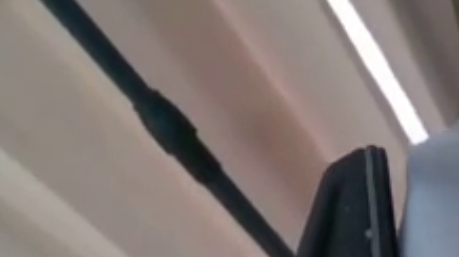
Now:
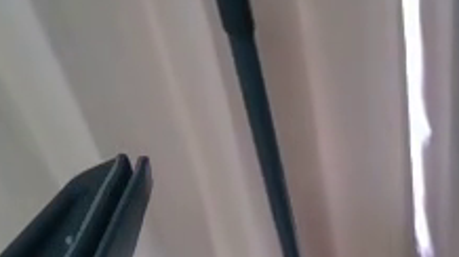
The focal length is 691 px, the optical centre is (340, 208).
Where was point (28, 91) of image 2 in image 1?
[79, 242]
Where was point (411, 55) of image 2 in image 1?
[399, 103]
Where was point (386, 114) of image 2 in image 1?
[399, 159]
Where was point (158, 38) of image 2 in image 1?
[169, 163]
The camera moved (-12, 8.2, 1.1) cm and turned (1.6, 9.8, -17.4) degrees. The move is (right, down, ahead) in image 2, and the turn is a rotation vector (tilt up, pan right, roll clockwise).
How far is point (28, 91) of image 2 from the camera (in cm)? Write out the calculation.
Match in image 1: (79, 242)
Lens distortion: small
Corrected for the turn = (79, 242) rotated by (-1.6, -9.8, 17.4) degrees = (-66, 159)
Disparity in x = -66 - 28 = -94 px
Pixels from centre = -66 - 340 = -406 px
Depth = (focal length * move right - pixels from centre * move ahead) / disparity = (691 * (-12) - (-406) * 1.1) / (-94) = (-8292 - (-446.6)) / (-94) = -7845.4 / (-94) = 83.5 cm
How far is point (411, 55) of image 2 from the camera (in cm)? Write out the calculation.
Match in image 1: (399, 103)
Lens distortion: small
Corrected for the turn = (399, 103) rotated by (-1.6, -9.8, 17.4) degrees = (308, 127)
Disparity in x = 308 - 411 = -103 px
Pixels from centre = 308 - 340 = -32 px
Depth = (focal length * move right - pixels from centre * move ahead) / disparity = (691 * (-12) - (-32) * 1.1) / (-103) = (-8292 - (-35.2)) / (-103) = -8256.8 / (-103) = 80.2 cm
